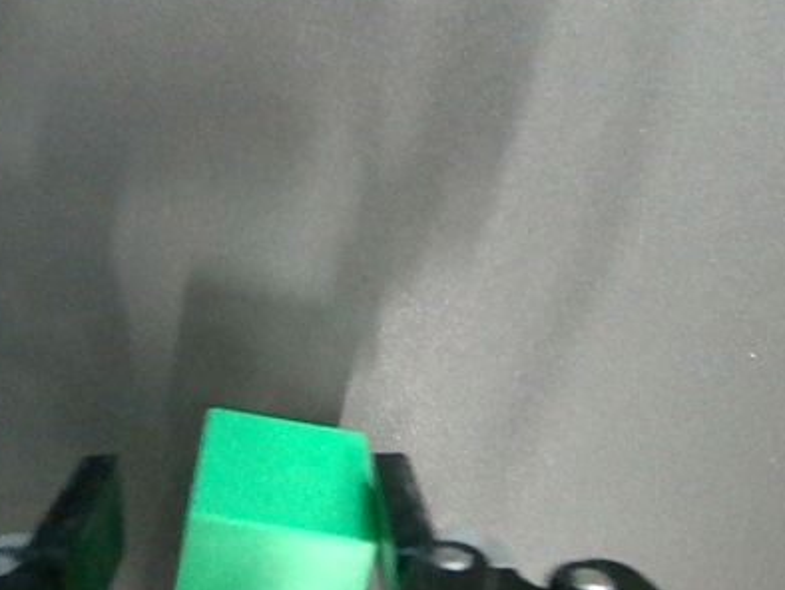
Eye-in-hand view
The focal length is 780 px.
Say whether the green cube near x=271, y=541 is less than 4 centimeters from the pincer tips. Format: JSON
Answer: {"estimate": true}
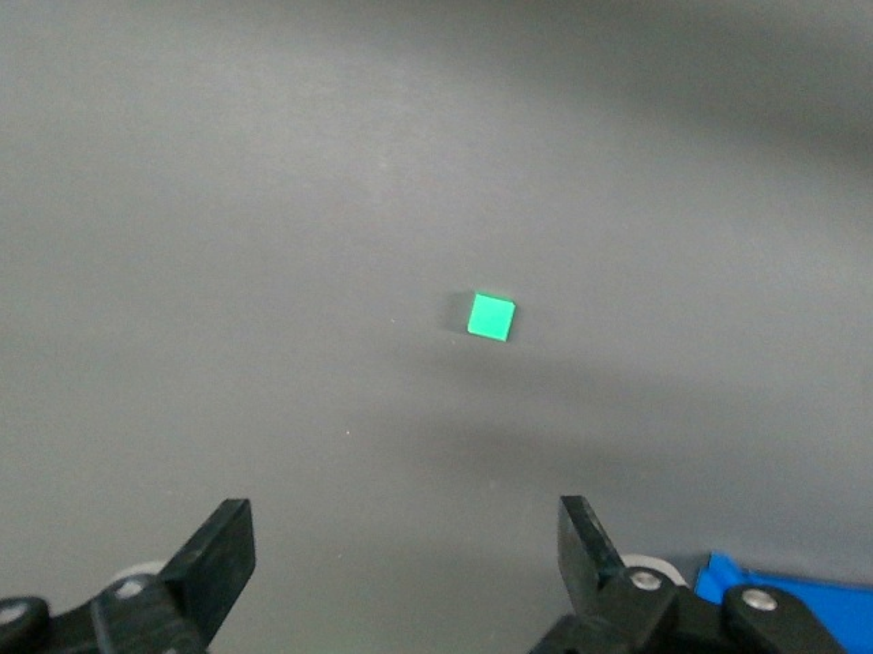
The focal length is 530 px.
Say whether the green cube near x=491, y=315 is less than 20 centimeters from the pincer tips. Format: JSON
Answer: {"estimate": false}
